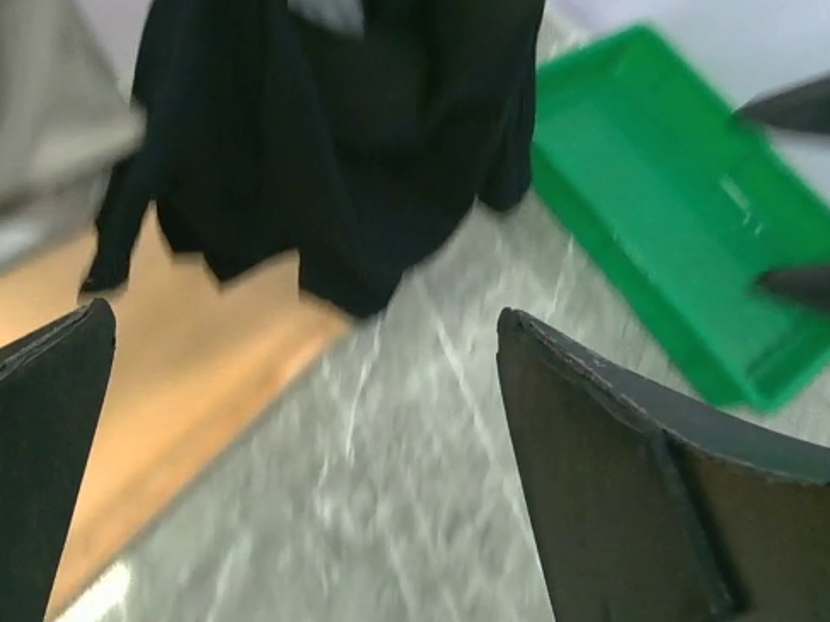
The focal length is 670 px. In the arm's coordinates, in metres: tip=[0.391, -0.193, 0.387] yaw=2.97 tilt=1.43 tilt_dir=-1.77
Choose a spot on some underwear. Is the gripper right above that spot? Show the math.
Underwear: pixel (350, 116)
Where the gripper would land: (219, 535)
Offset right in the image ≈ 0.026 m
Offset up in the image ≈ 0.124 m
Image right, in the arm's axes = (cos(yaw), sin(yaw)) = (cos(2.97), sin(2.97)) = (-0.985, 0.171)
Image up, in the arm's axes = (-sin(yaw), cos(yaw)) = (-0.171, -0.985)
Move = offset right × image right + offset up × image up = 0.026 × (-0.985, 0.171) + 0.124 × (-0.171, -0.985) = (-0.047, -0.118) m
New position = tip + move = (0.391, -0.193) + (-0.047, -0.118) = (0.344, -0.311) m
Length of the move = √((-0.047)² + (-0.118)²) = 0.127 m
Lined up (within 0.02 m)? 0.127 ≥ 0.02, so no
